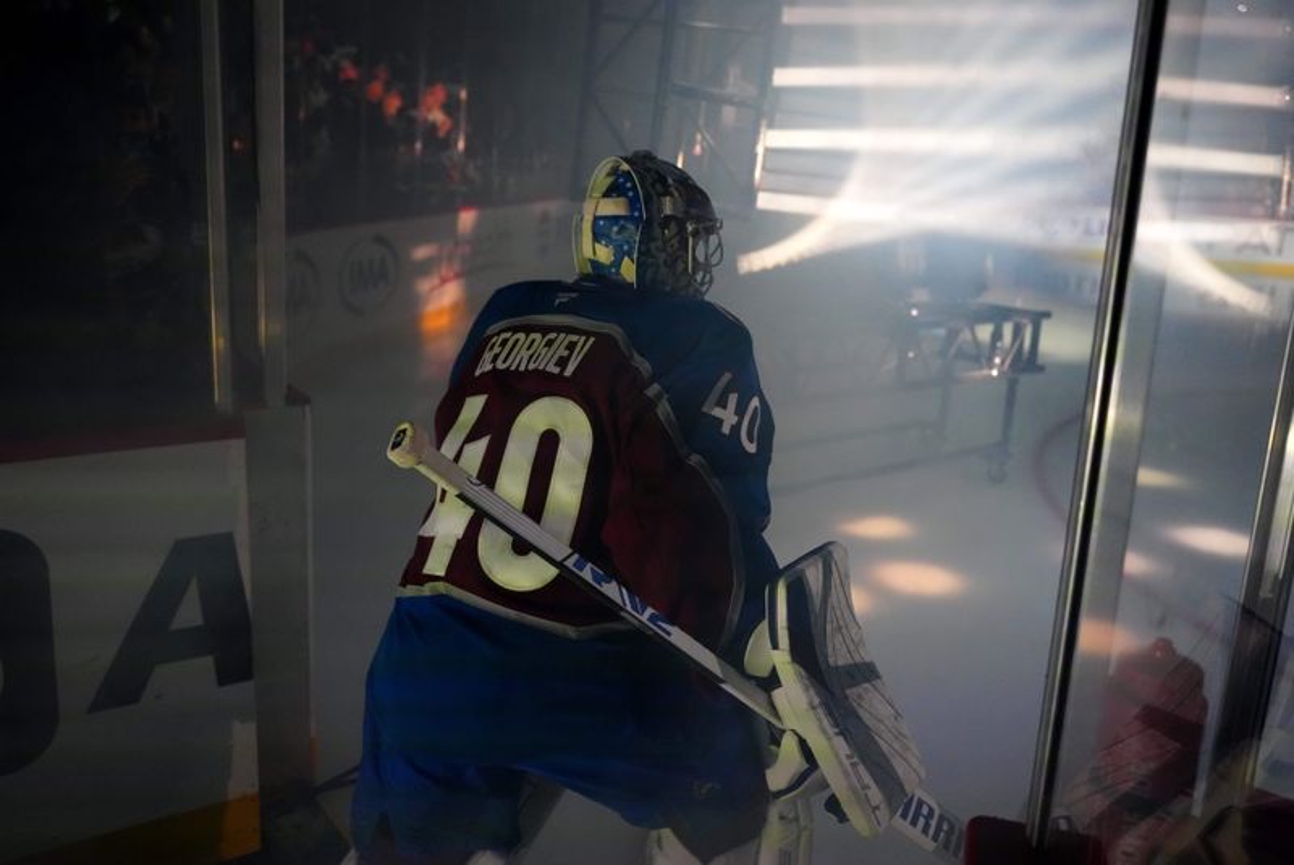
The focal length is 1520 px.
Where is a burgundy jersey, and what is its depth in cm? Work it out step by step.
Location: (605, 458)
Edges: (498, 293), (725, 639)
Apparent size = √((725 − 498)² + (639 − 293)²) = 414 px
Physical size ≈ 67.7 cm
Depth = focal length × physical size / apparent size = 1520 × 67.7 / 414 = 248.6 cm
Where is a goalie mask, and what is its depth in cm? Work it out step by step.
Location: (647, 227)
Edges: (587, 189), (714, 267)
Apparent size = √((714 − 587)² + (267 − 189)²) = 149 px
Physical size ≈ 25.4 cm
Depth = focal length × physical size / apparent size = 1520 × 25.4 / 149 = 259.1 cm
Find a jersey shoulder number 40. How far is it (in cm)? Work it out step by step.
Location: (735, 413)
Edges: (715, 382), (757, 448)
Apparent size = √((757 − 715)² + (448 − 382)²) = 78 px
Physical size ≈ 12.9 cm
Depth = focal length × physical size / apparent size = 1520 × 12.9 / 78 = 251.4 cm
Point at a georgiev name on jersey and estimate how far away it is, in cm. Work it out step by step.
Location: (534, 351)
Edges: (481, 354), (592, 346)
Apparent size = √((592 − 481)² + (354 − 346)²) = 111 px
Physical size ≈ 18.9 cm
Depth = focal length × physical size / apparent size = 1520 × 18.9 / 111 = 258.8 cm
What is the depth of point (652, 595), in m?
2.448
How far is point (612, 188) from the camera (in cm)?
262.9
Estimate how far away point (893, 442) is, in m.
2.825
